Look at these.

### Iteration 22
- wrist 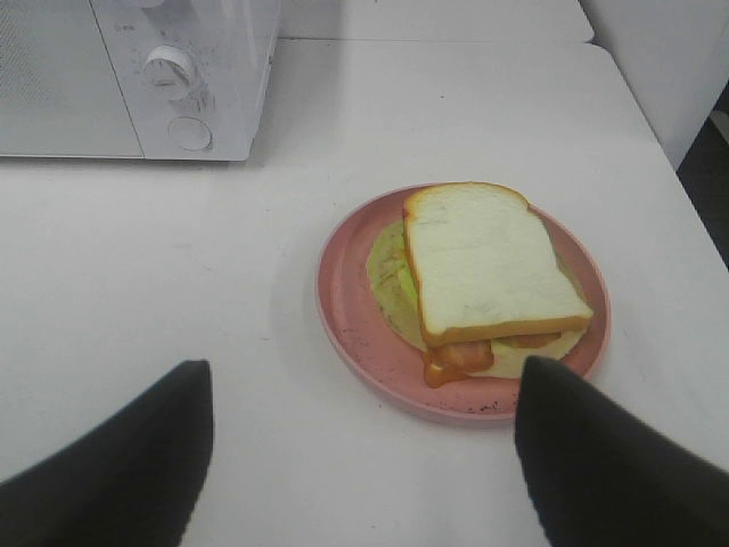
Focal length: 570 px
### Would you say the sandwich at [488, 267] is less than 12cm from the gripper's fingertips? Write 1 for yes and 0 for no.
0


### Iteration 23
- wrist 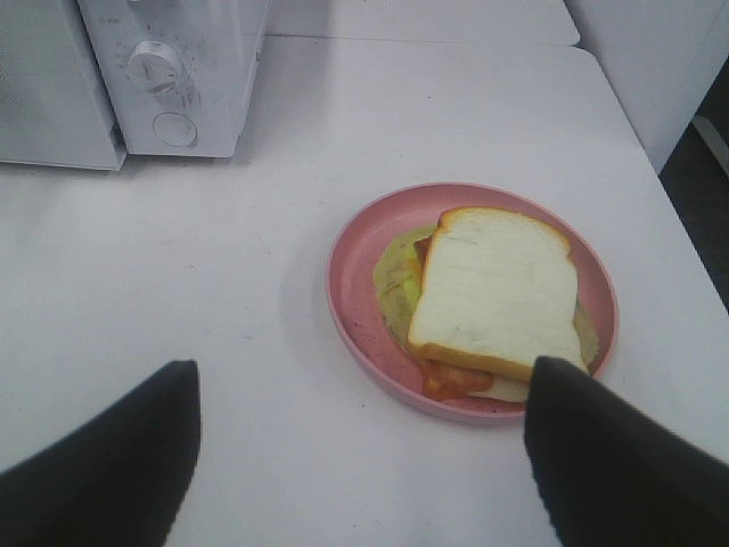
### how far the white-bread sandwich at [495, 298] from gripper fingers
approximately 27.4cm

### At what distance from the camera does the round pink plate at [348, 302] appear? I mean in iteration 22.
approximately 42.6cm

